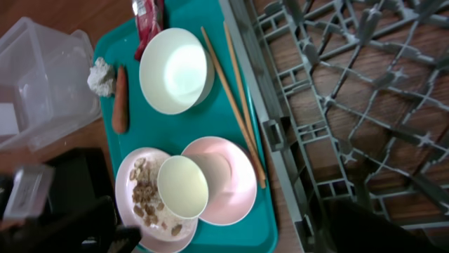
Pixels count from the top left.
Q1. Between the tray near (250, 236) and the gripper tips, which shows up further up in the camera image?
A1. the gripper tips

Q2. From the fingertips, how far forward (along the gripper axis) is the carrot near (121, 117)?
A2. ~0.307 m

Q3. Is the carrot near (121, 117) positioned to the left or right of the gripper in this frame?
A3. left

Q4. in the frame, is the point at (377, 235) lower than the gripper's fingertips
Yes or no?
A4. yes

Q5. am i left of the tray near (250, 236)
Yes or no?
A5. yes

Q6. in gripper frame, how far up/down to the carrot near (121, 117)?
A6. 0.085 m down

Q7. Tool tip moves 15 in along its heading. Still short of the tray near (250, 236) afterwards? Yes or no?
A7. no

